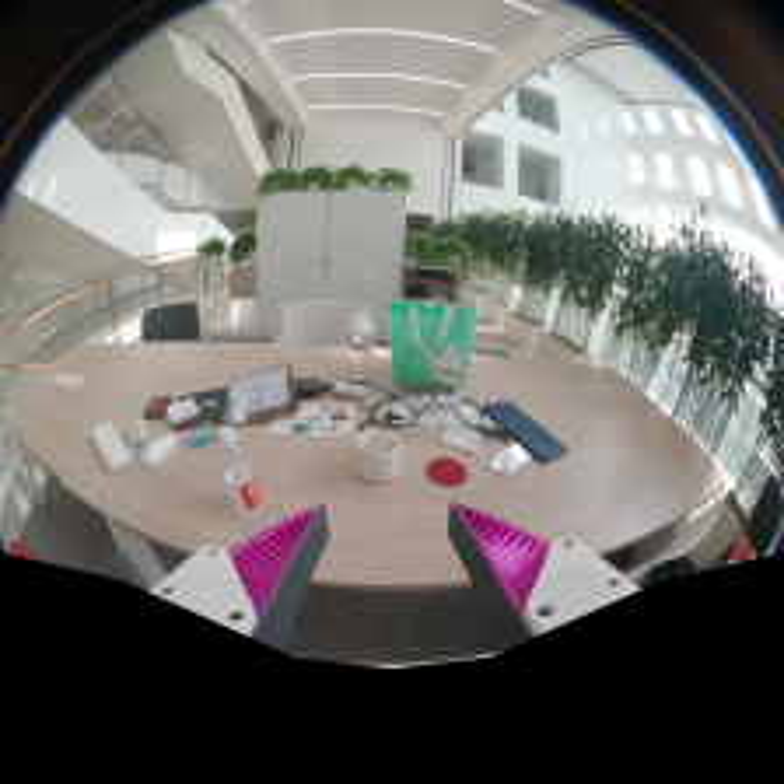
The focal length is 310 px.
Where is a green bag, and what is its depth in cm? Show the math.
Pixel: (432, 341)
Edges: (428, 384), (433, 301)
Apparent size = sqrt((433 - 428)**2 + (384 - 301)**2) = 83 px
Actual size ~ 25.9 cm
Depth = focal length * actual size / apparent size = 310 * 25.9 / 83 = 96.7 cm
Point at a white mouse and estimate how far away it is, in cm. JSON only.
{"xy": [159, 446], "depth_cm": 54.0}
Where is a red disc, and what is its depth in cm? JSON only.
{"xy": [446, 470], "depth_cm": 63.6}
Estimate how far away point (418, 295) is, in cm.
343.5
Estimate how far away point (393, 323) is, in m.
0.923
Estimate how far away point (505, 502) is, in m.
0.558
